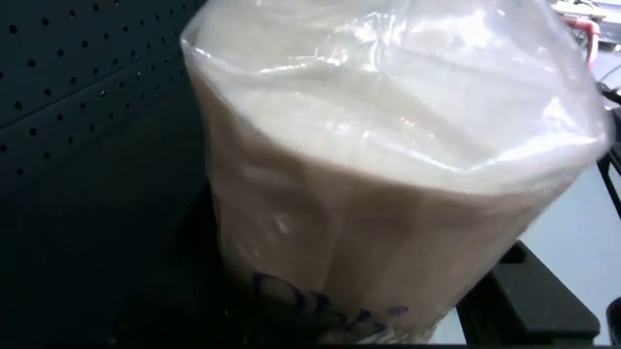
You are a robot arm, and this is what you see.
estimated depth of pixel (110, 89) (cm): 32.2
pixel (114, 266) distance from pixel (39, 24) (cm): 20.0
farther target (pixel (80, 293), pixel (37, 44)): pixel (37, 44)
